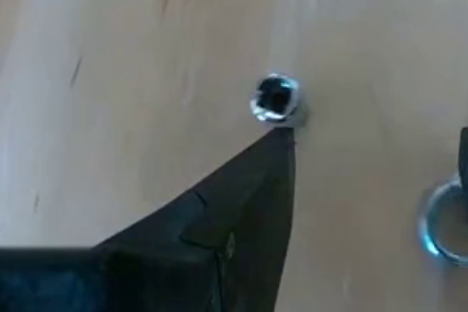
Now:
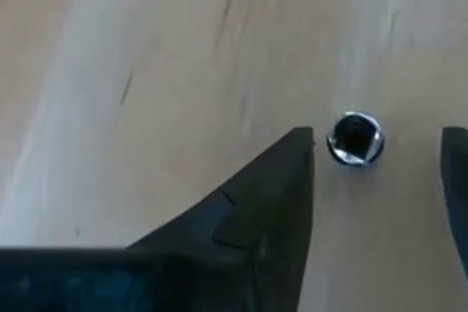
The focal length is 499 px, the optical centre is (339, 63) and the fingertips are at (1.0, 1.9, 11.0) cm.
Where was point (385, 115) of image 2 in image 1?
[308, 79]
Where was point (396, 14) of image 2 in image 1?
out of view
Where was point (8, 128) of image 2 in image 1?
out of view
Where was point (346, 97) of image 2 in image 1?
[277, 66]
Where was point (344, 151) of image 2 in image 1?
[265, 109]
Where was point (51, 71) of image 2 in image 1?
[6, 57]
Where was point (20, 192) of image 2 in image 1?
out of view
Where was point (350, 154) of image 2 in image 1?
[270, 111]
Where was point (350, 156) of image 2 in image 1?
[269, 112]
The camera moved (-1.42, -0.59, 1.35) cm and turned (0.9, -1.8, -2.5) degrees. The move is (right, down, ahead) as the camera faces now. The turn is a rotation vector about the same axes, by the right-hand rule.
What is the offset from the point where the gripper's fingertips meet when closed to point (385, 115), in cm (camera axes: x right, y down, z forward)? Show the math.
In image 1: (308, 79)
Lens distortion: small
With the camera's turn undone = (308, 79) rotated by (-0.9, 1.8, 2.5) degrees = (323, 86)
Disparity in x = 323 − 385 = -62 px
Pixels from centre = 323 − 339 = -16 px
Depth = (focal length × move right − pixels from centre × move ahead) / disparity = (499 × (-1.42) − (-16) × 1.35) / (-62) = (-708.58 − (-21.6)) / (-62) = -686.98 / (-62) = 11.1 cm
Right of the camera = (x − centre x) × depth / focal length = (385 − 339) × 11.1 / 499 = 1.0 cm
Down from the camera = (y − centre y) × depth / focal length = (115 − 63) × 11.1 / 499 = 1.2 cm
From the fingertips = (right, down, depth) − fingertips = (1.0, 1.2, 11.1) − (1.0, 1.9, 11.0) = (0.0, -0.7, 0.1) cm
Between the fingers? yes
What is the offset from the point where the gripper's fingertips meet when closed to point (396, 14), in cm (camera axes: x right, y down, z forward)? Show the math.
In image 1: out of view, so can't triangulate
Depth ≈ 12.6 cm
Right of the camera = (x − centre x) × depth / focal length = (396 − 339) × 12.6 / 499 = 1.4 cm
Down from the camera = (y − centre y) × depth / focal length = (14 − 63) × 12.6 / 499 = -1.2 cm
From the fingertips = (right, down, depth) − fingertips = (1.4, -1.2, 12.6) − (1.0, 1.9, 11.0) = (0.4, -3.1, 1.6) cm
Between the fingers? no
